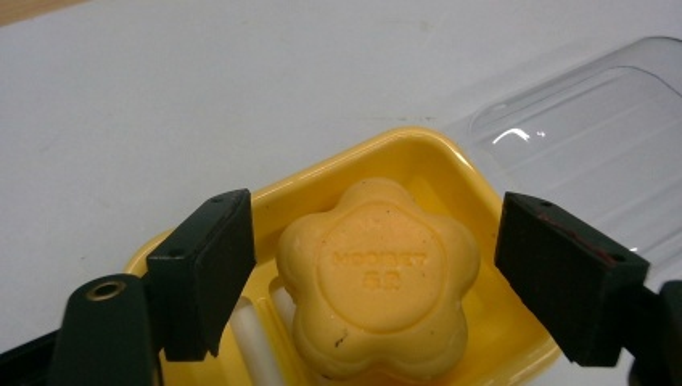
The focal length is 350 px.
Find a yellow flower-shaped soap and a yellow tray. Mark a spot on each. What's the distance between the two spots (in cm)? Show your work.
Yellow flower-shaped soap: pixel (377, 259), depth ≈ 10.2 cm
Yellow tray: pixel (410, 156), depth ≈ 13.9 cm
Offset in the image plane ≈ 3.8 cm
Depth offset = 13.9 - 10.2 = 3.7 cm
Straight-line distance = √(offset in the image plane² + depth offset²) = √(3.8² + 3.7²) = 5.3 cm
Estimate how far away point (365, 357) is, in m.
0.093
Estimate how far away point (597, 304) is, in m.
0.065
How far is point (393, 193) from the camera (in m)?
0.114
